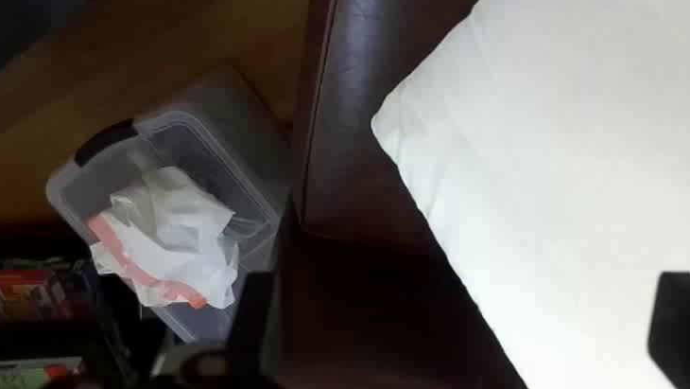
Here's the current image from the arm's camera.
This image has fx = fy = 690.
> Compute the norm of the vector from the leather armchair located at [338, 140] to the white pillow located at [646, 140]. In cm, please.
38.4
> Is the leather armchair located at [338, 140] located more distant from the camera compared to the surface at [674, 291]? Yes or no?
Yes.
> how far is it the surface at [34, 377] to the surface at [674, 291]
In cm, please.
131.2
